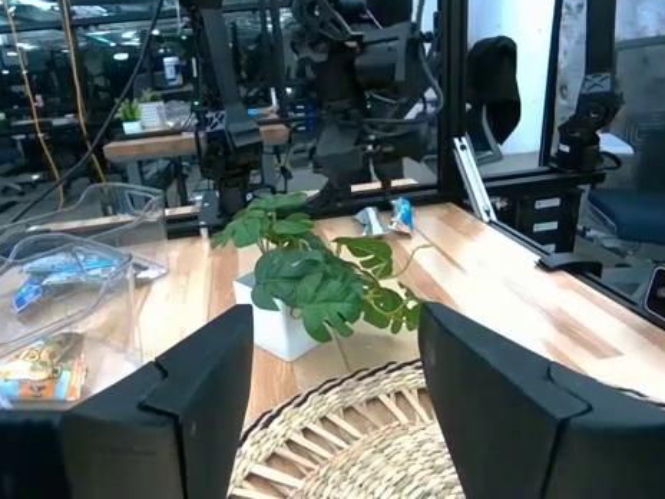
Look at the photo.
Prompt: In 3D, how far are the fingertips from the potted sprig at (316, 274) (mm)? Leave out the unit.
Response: 229

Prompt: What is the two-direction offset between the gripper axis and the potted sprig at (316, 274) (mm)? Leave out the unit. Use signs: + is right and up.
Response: [3, -80]

